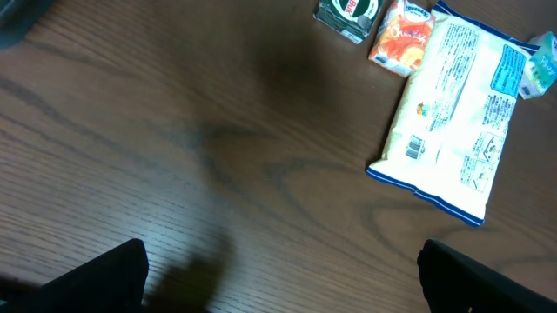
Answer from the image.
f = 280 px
Is the white bag seen at <438, 162> inside 50 cm of the manipulator's finger tips?

yes

Checking alignment with the teal packet seen at <349, 16>: does the arm go left or right?

right

The barcode seen at <414, 147> on the left side of the tool?

no

Would the barcode seen at <414, 147> remain out ahead of the end effector after it moves 27 cm forward?

no

